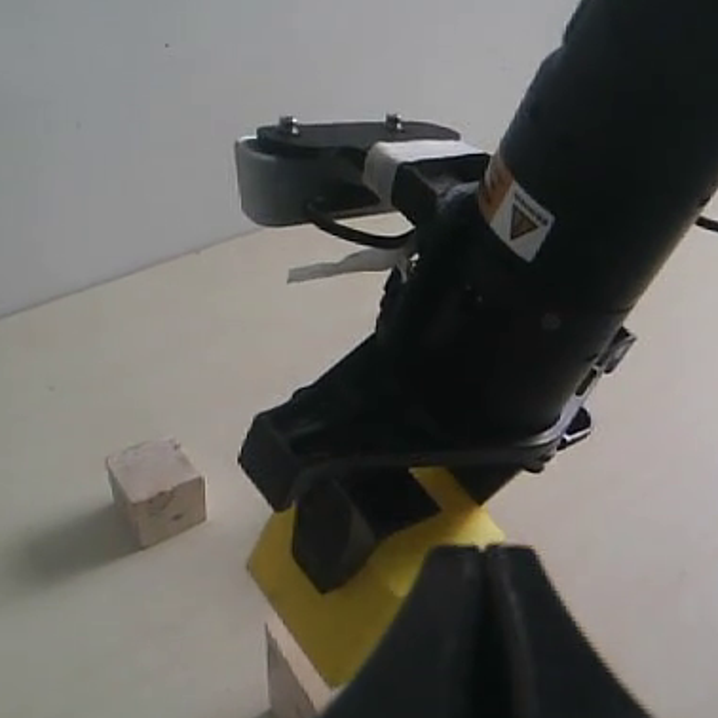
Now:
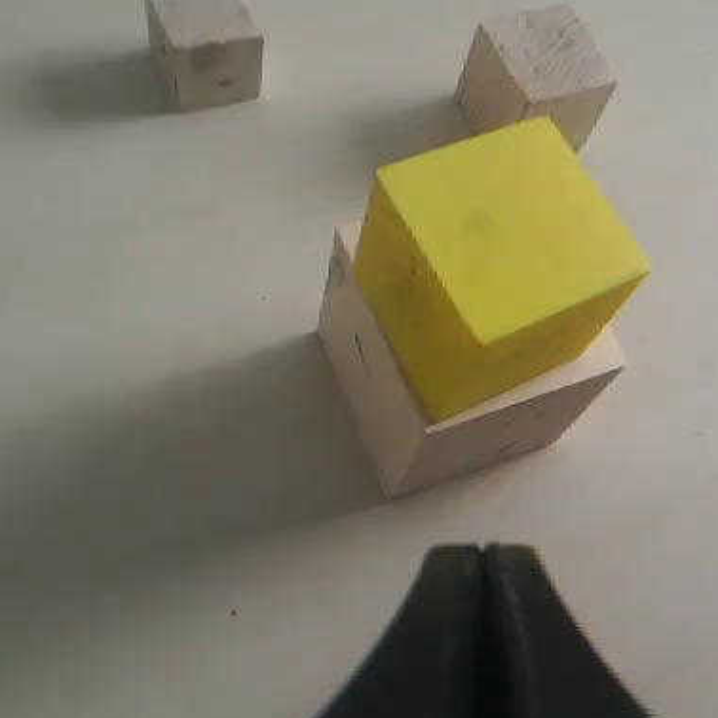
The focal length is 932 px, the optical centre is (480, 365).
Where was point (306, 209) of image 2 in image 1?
[253, 603]
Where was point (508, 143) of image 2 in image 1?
hidden
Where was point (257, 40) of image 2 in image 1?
[198, 479]
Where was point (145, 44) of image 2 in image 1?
[110, 500]
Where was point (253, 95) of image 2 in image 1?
[201, 520]
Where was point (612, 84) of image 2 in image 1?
hidden
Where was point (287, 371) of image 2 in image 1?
out of view
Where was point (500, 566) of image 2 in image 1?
on the gripper
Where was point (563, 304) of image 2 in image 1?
hidden
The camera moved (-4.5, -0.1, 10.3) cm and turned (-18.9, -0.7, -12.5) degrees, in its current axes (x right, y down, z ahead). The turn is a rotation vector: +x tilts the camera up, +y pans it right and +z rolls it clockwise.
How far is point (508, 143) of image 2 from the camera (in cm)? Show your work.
In image 1: hidden, so can't triangulate
Estimated depth ≈ 27.9 cm
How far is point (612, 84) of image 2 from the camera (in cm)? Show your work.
In image 1: hidden, so can't triangulate
Estimated depth ≈ 42.8 cm
